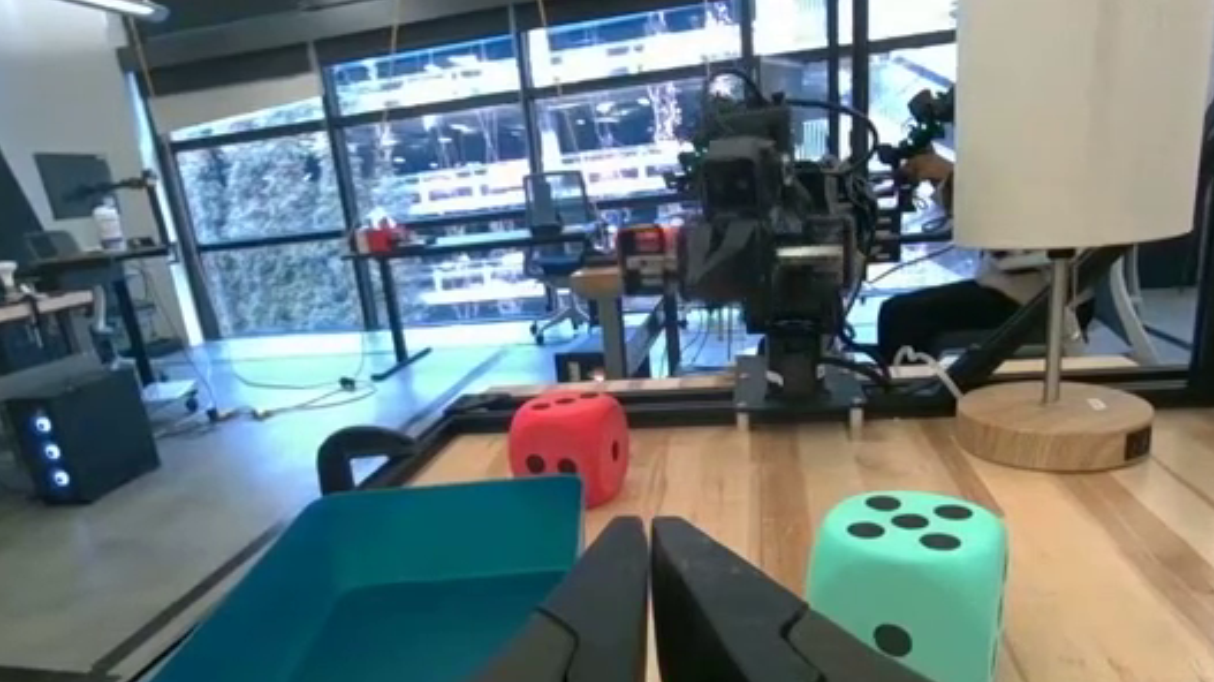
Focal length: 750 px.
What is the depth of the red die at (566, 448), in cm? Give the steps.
Real size ≈ 9.9 cm
Edges: (510, 448), (627, 448)
Apparent size = 627 − 510 = 117 px
Depth = focal length × real size ÷ apparent size = 750 × 9.9 ÷ 117 = 63.5 cm
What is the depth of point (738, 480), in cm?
62.3
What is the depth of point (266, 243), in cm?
499.3
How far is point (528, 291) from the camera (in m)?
4.721
